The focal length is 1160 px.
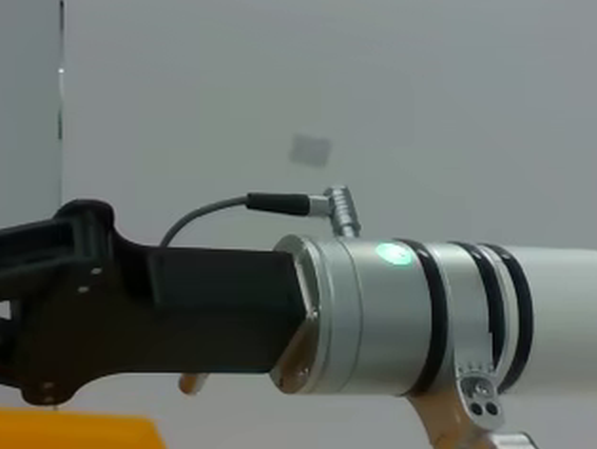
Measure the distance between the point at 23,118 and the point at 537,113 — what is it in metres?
0.367

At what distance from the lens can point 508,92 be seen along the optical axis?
0.822m

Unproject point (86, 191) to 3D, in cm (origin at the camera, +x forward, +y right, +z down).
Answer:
(89.0, -16.5, -2.6)

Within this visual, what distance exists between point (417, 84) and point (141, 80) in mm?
209

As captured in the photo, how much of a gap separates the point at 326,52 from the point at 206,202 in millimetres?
143

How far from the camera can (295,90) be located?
853 mm

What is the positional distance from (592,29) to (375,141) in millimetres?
164

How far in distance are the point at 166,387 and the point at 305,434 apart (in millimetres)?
111

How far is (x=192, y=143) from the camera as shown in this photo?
870 millimetres

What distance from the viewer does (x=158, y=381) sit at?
87.8 centimetres

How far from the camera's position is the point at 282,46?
85.4 centimetres

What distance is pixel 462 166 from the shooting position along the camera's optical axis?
82.9cm

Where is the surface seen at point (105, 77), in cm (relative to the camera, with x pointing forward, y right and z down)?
(88.4, -14.9, -11.4)

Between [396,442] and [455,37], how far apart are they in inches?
11.43

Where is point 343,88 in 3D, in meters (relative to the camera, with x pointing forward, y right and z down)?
(0.845, 0.032, -0.099)

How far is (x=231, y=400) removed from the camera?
868 mm

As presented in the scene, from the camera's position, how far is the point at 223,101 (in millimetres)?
864

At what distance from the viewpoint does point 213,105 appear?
0.866m
